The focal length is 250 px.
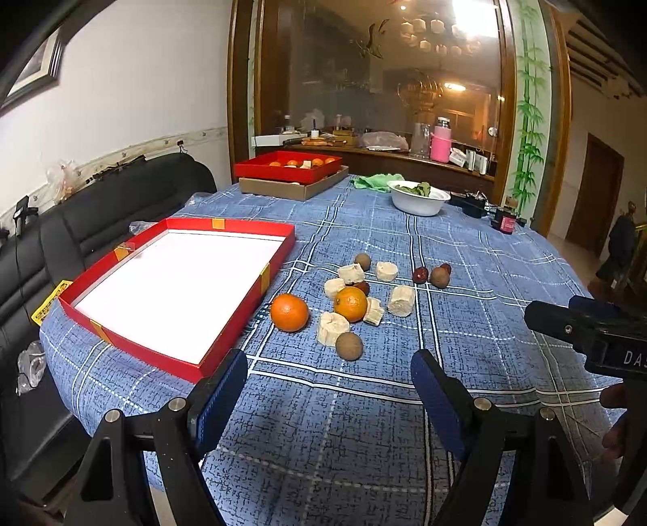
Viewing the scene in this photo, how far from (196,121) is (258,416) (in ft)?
5.91

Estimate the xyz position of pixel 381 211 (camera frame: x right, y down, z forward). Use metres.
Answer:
(0.120, -0.161, 0.505)

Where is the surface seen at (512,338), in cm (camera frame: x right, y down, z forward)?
(20.5, 5.6, 21.3)

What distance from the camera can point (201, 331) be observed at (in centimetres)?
21.3

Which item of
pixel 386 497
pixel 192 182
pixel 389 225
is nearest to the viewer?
pixel 386 497

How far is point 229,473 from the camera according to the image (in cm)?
11.2

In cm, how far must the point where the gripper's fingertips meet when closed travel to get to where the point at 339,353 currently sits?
6.9

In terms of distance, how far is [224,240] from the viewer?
36.9cm

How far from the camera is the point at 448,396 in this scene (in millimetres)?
72

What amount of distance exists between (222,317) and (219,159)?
1.71m

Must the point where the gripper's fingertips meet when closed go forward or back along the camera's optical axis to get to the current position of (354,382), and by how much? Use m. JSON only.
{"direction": "forward", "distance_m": 0.051}

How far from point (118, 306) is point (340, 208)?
0.43 m

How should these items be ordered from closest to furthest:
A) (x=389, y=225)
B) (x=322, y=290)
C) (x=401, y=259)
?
(x=322, y=290)
(x=401, y=259)
(x=389, y=225)

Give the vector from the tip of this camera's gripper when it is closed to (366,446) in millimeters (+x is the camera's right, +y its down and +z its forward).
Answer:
(27, 68, 4)

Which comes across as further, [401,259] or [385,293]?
[401,259]

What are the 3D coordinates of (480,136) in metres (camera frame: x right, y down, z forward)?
(0.672, -0.653, 0.775)

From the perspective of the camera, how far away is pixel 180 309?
0.763 ft

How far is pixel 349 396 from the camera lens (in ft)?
0.56

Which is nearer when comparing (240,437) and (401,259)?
(240,437)

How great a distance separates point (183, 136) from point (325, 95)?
3.031ft

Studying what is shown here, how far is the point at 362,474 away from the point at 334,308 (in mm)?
149

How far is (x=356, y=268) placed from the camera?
0.920 ft

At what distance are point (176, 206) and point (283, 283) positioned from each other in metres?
1.21

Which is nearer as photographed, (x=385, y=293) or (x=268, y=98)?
(x=385, y=293)

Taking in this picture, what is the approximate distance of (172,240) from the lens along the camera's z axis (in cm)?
37.0

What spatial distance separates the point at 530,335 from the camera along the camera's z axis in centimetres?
21.6

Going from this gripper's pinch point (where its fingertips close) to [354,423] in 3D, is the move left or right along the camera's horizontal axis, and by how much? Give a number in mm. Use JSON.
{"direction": "right", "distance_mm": 20}
